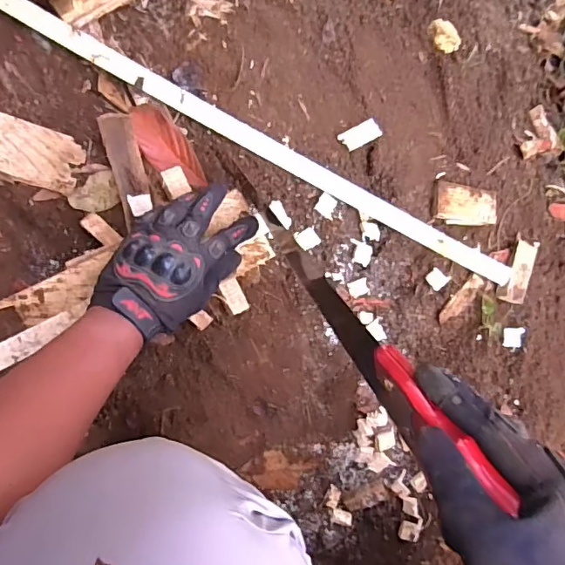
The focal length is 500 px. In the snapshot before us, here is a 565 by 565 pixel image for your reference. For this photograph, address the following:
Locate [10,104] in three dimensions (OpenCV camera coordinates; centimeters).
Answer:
(-32.8, -21.5, 60.4)

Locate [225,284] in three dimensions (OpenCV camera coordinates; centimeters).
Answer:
(-6.9, 0.3, 60.9)

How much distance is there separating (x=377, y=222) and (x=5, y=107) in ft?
1.593

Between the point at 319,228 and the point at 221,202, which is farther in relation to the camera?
the point at 319,228

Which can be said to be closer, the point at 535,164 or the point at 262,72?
the point at 262,72

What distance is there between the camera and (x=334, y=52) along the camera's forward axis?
2.197 ft

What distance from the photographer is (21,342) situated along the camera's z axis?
503mm

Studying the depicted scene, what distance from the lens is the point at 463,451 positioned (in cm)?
31.0

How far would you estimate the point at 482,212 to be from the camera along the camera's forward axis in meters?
0.687

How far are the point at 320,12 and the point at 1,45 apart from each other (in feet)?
1.323

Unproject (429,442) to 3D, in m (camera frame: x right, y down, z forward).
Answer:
(0.091, 0.099, 0.309)

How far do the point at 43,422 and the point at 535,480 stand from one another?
1.051ft

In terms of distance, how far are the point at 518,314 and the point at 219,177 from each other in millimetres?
463

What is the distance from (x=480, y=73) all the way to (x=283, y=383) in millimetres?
535

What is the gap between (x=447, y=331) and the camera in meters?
0.679

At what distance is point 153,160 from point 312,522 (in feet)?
1.664

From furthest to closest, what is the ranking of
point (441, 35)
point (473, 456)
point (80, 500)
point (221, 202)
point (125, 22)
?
point (441, 35), point (125, 22), point (221, 202), point (473, 456), point (80, 500)

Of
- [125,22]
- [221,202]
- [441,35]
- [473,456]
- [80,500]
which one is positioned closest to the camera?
[80,500]

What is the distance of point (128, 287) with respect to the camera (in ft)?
1.571

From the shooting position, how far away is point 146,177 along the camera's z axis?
61.5 cm

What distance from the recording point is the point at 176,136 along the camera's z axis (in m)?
0.621

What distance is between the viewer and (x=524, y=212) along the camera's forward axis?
0.739 metres

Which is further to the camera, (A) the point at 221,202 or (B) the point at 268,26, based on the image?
(B) the point at 268,26
